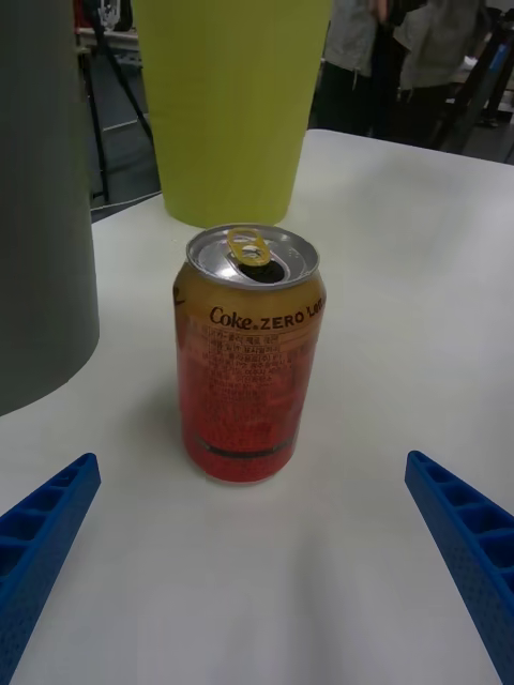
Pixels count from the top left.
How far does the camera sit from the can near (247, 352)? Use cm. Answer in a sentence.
The distance between the lens and the can near (247, 352) is 16.8 centimetres.
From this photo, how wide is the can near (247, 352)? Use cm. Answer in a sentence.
Measured across, the can near (247, 352) comes to 6.2 centimetres.
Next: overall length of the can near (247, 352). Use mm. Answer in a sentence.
Tip to tip, the can near (247, 352) measures about 132 millimetres.
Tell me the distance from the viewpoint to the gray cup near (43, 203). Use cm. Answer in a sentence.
The gray cup near (43, 203) appears at a camera distance of 21.2 centimetres.
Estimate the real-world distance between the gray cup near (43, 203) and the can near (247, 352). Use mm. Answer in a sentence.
The direct distance between the gray cup near (43, 203) and the can near (247, 352) works out to 136 millimetres.
